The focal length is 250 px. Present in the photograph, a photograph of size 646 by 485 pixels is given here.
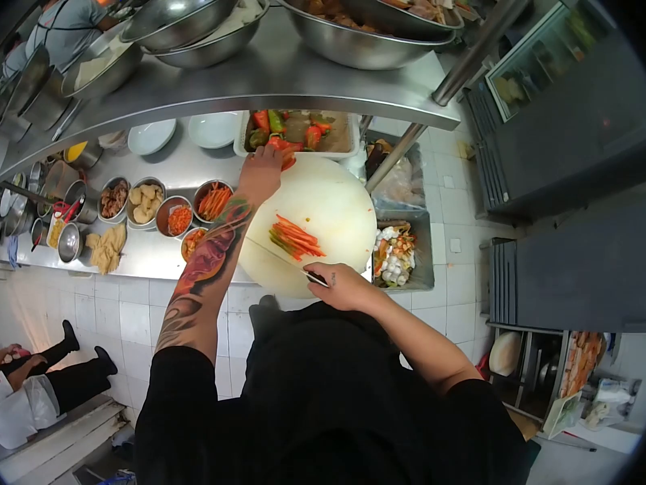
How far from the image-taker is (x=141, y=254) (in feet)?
2.14

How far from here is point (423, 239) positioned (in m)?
1.04

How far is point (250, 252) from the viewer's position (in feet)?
4.65

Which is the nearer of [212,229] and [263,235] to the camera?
[212,229]

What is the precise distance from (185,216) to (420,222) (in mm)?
922

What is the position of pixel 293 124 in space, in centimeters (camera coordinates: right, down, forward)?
(-9.2, -38.1, 74.2)

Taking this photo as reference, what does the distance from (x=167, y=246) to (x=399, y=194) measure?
2.929 feet

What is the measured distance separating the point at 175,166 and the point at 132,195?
18.6cm

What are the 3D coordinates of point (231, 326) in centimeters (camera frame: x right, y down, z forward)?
(-54.2, 50.3, 135.6)

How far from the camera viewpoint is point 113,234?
0.61m

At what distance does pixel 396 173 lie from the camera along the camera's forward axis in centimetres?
105.4

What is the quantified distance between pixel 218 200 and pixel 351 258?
38.6 cm

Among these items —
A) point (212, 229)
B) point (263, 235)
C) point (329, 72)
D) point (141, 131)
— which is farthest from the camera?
point (141, 131)

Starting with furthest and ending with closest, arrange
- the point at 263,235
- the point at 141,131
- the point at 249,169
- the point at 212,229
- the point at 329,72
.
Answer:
the point at 141,131 > the point at 263,235 > the point at 249,169 > the point at 212,229 > the point at 329,72

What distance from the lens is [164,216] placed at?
0.62 metres

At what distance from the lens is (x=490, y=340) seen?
146.9cm

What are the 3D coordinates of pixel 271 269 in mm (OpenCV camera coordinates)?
(-311, 166, 1480)

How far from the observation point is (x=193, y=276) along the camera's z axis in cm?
35.4

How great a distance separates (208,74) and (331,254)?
1.523 feet

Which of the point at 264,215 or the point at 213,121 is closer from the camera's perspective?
the point at 264,215

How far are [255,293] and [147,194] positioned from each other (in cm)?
97.4

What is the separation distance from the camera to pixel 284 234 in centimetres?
58.8

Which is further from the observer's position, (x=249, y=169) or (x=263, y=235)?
(x=263, y=235)
